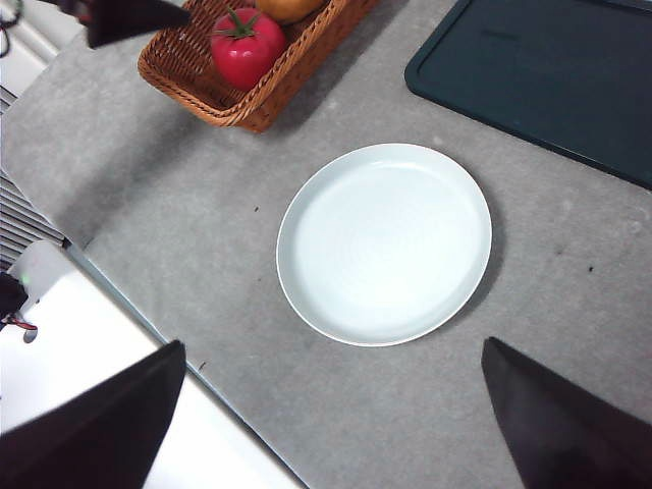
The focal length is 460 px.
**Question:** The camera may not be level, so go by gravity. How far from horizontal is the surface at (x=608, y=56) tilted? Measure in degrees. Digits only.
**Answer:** 0

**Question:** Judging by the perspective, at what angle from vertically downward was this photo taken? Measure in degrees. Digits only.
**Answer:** 30

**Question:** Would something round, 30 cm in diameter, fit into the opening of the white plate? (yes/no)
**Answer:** No

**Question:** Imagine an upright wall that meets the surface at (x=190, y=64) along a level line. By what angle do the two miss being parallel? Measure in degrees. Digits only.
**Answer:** 26

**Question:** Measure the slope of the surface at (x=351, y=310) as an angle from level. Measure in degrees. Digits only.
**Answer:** 3

